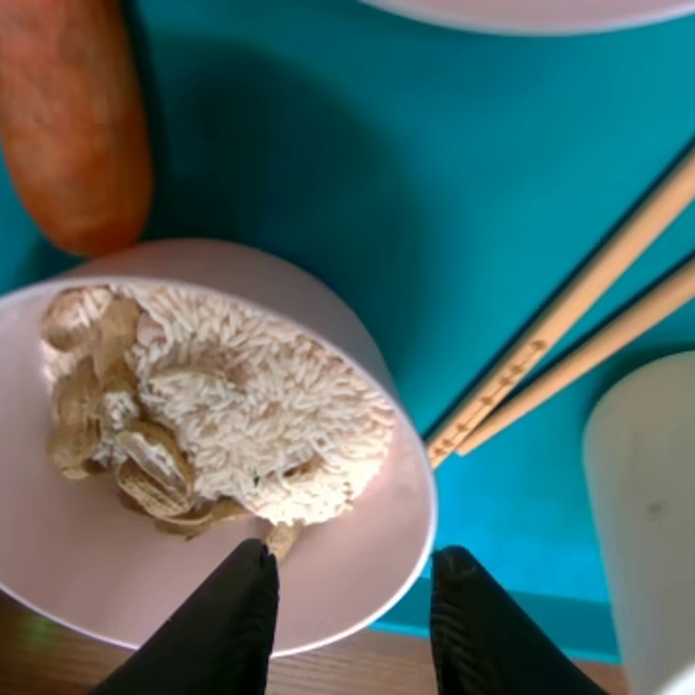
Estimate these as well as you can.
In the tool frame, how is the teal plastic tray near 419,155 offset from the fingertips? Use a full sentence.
The fingertips will meet the teal plastic tray near 419,155 after a gripper-frame move of 0.015 m right, 0.049 m up and 0.078 m forward.

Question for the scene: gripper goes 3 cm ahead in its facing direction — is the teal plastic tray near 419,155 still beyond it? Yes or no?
Yes.

